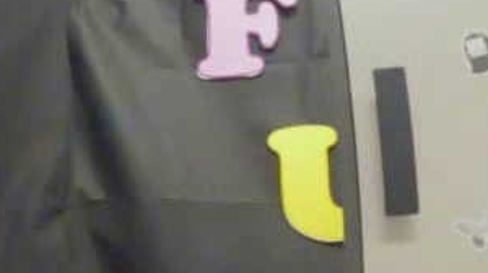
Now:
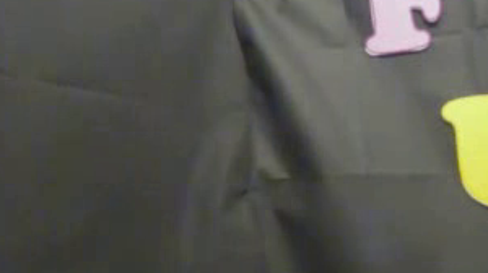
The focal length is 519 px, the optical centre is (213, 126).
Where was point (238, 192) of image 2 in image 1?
[52, 211]
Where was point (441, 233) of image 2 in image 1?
[259, 262]
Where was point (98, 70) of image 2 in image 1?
out of view
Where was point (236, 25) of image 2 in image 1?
[68, 40]
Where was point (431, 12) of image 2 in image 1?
[268, 38]
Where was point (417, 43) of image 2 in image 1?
[250, 68]
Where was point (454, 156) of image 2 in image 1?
[278, 186]
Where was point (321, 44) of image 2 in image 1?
[152, 65]
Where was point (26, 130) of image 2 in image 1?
out of view
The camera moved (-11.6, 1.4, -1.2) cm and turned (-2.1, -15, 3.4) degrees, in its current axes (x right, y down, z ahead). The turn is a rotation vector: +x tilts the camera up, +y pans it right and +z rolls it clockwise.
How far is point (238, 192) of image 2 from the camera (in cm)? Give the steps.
In image 1: (52, 211)
Lens distortion: too large to triangulate
Estimated depth ≈ 128.9 cm
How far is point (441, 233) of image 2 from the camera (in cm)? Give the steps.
In image 1: (259, 262)
Lens distortion: too large to triangulate
Estimated depth ≈ 112.1 cm
